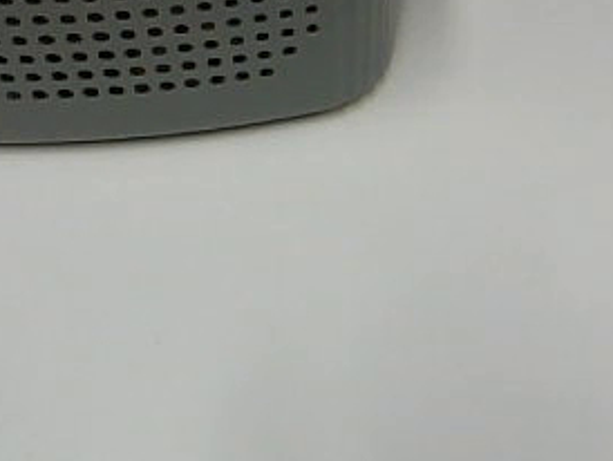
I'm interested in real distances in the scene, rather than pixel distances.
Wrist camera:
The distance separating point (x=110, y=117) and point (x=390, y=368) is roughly 6 inches.
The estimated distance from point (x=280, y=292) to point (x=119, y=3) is 5 inches.
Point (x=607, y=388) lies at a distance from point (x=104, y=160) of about 9 inches.
